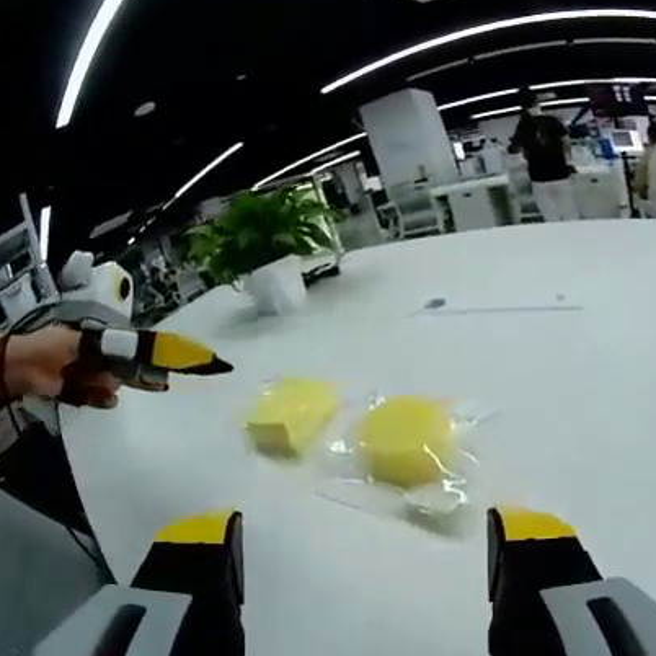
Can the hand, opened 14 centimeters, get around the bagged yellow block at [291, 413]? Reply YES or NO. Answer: YES
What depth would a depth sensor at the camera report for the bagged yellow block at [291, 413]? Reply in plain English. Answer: Roughly 35.3 centimeters from the viewpoint.
